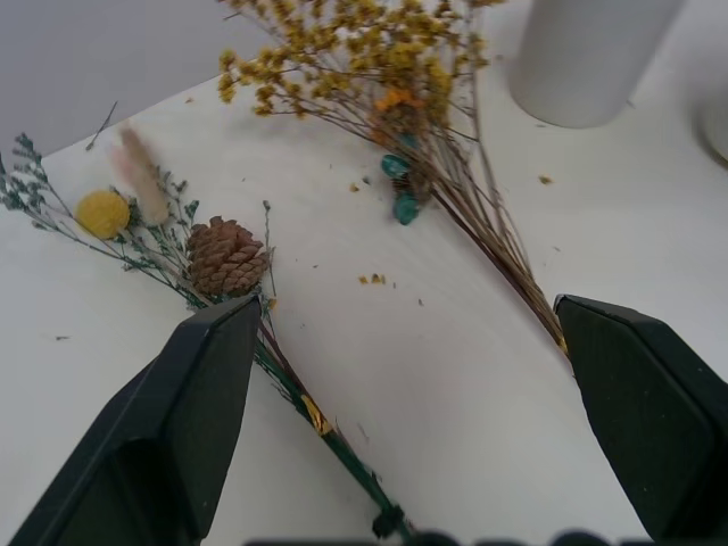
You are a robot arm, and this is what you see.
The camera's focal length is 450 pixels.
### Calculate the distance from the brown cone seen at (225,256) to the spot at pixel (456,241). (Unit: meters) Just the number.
0.121

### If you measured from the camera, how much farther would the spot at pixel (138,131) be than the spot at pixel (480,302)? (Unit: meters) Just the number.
0.070

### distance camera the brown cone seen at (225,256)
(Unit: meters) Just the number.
0.216

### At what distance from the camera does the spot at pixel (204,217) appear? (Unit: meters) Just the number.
0.261

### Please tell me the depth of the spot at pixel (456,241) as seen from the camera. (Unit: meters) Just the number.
0.246

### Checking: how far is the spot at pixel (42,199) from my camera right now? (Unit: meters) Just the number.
0.270

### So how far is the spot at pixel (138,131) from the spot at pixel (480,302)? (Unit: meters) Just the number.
0.247

